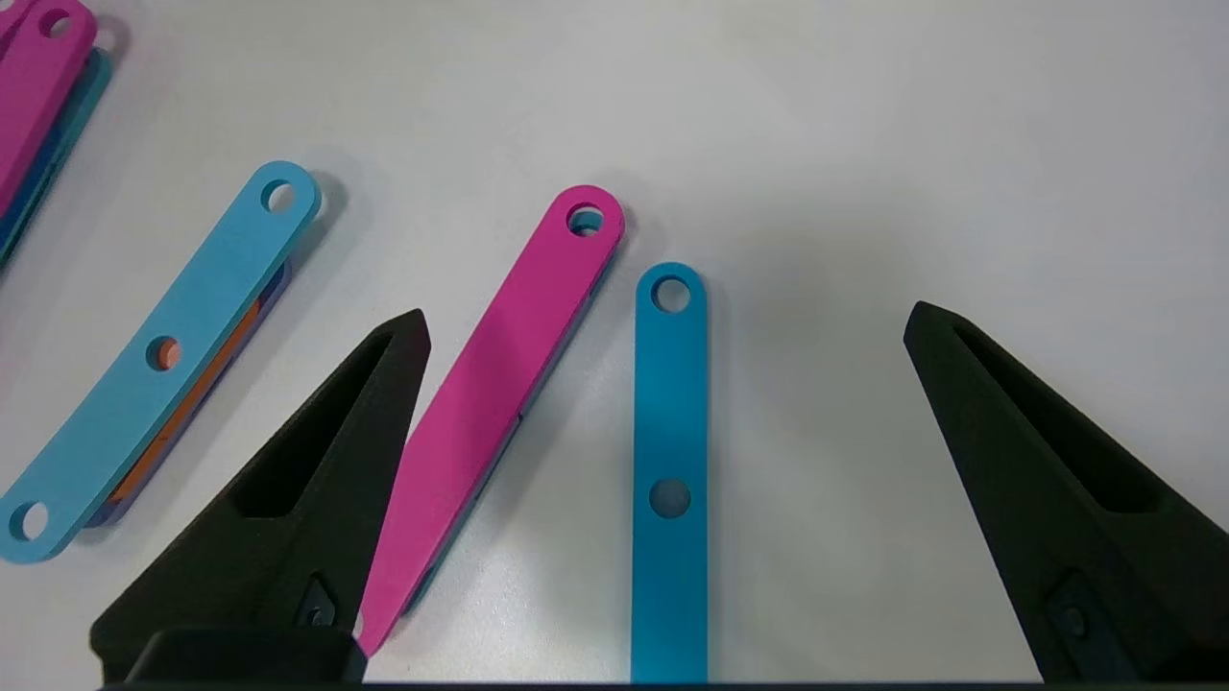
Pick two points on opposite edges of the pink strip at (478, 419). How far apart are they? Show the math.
Physical size ≈ 2.1 cm
Edges: (436, 394), (510, 438)
Apparent size = √((510 − 436)² + (438 − 394)²) = 86 px
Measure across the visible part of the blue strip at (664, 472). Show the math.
Physical size ≈ 1.8 cm
Edges: (633, 472), (707, 472)
Apparent size = 707 − 633 = 74 px
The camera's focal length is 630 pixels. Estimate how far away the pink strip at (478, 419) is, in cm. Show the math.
Depth = focal length × physical size ÷ apparent size = 630 × 2.1 ÷ 86 = 15.4 cm
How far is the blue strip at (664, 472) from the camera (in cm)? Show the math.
Depth = focal length × physical size ÷ apparent size = 630 × 1.8 ÷ 74 = 15.3 cm
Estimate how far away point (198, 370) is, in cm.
16.1
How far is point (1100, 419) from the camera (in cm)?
15.6
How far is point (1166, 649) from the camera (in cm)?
6.5
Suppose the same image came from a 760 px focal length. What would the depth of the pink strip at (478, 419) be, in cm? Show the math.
Depth = focal length × physical size ÷ apparent size = 760 × 2.1 ÷ 86 = 18.6 cm
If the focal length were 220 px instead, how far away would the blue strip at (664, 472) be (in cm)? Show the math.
Depth = focal length × physical size ÷ apparent size = 220 × 1.8 ÷ 74 = 5.4 cm
